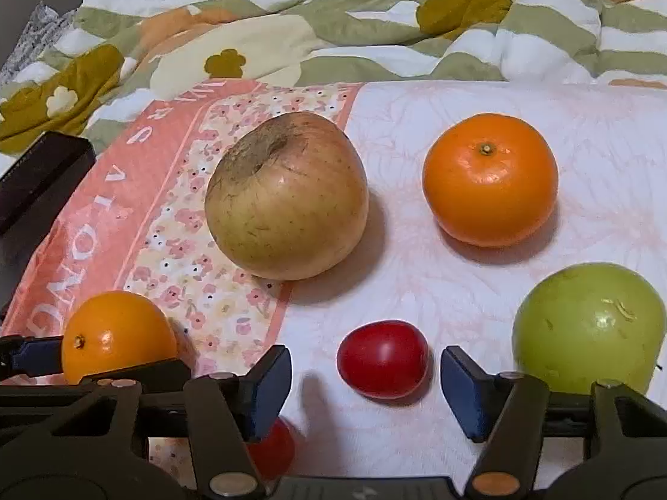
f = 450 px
<question>Which way, right or left, should the green apple be shifted to be centred horizontally in the image?</question>
<answer>left</answer>
<question>Estimate the width of the red tomato at column 384, row 358: is it above 20 mm?</question>
<answer>yes</answer>
<question>Moving the green apple toward the red tomato at column 384, row 358: is that a move to the left or to the right in this view?</question>
<answer>left</answer>
